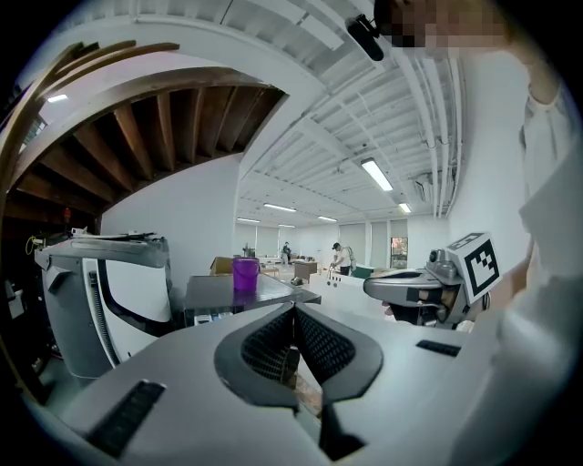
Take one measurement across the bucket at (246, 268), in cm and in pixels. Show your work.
Physical span ≈ 14.0 cm
Edge pixels: (233, 274), (258, 274)
Span in the image = 258 − 233 = 25 px
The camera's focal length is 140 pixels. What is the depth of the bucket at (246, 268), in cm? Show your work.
Distance = focal length × physical span ÷ span in the image = 140 × 14.0 ÷ 25 = 78.4 cm
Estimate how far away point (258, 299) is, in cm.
60.8
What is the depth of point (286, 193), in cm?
389.6
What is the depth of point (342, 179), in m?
2.912
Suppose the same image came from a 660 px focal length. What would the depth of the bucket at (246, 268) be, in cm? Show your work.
Distance = focal length × physical span ÷ span in the image = 660 × 14.0 ÷ 25 = 369.6 cm
